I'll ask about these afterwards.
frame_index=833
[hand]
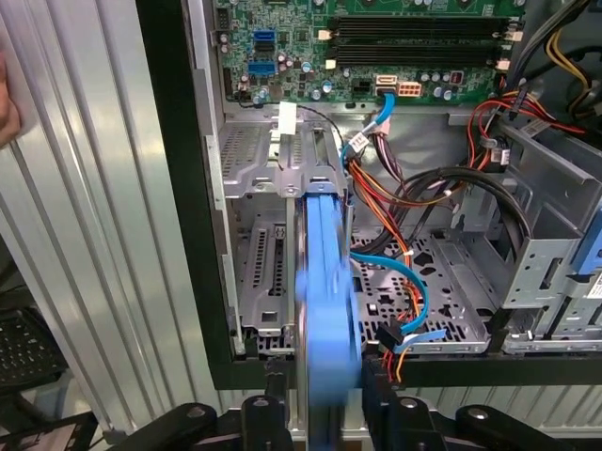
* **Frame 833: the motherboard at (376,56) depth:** 308 millimeters
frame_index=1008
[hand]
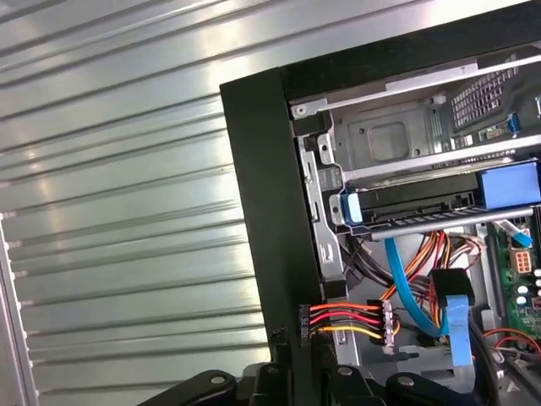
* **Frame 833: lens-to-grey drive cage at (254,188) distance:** 224 millimeters
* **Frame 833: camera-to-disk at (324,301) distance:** 148 millimeters
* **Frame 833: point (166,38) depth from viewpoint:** 162 millimeters
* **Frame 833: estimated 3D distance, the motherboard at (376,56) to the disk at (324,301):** 241 millimeters
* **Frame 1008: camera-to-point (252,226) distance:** 188 millimeters
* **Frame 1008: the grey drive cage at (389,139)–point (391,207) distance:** 163 millimeters
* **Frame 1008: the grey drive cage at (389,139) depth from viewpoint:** 333 millimeters
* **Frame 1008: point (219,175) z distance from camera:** 374 millimeters
